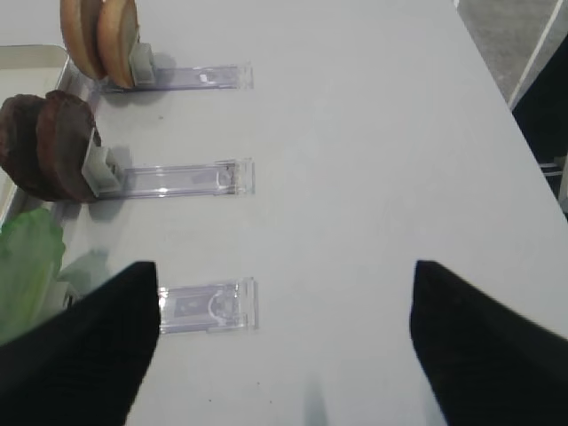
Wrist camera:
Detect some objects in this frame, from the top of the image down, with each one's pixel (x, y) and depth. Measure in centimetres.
clear plastic rail: [226, 76], 49.2 cm
brown toy meat patty: [19, 114], 33.8 cm
brown toy meat patty: [66, 122], 33.4 cm
clear plastic rail: [232, 177], 40.6 cm
green toy lettuce: [32, 247], 28.0 cm
clear plastic rail: [231, 305], 33.0 cm

